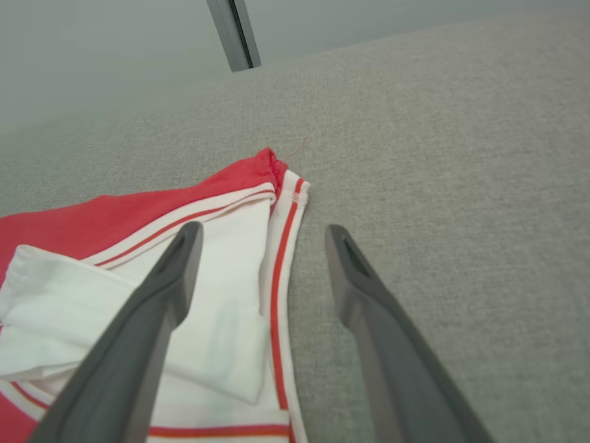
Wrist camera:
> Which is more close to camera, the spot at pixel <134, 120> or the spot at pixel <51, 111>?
spot at pixel <134, 120>
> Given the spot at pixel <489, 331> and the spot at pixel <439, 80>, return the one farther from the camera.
spot at pixel <439, 80>
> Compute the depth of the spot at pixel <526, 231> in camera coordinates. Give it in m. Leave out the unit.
0.149
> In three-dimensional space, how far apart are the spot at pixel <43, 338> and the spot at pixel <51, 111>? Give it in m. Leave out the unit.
0.810
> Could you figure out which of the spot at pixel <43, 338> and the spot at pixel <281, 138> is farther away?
spot at pixel <281, 138>
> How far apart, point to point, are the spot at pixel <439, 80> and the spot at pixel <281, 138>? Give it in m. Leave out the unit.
0.126
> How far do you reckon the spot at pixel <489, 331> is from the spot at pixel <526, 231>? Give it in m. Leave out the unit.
0.053
